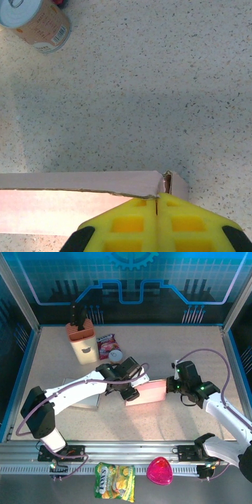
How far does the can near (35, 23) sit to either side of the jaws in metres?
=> 0.162 meters to the left, roughly.
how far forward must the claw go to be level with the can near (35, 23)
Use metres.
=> 0.237 meters in the pointing direction.
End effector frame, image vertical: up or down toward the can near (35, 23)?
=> Camera frame says up.
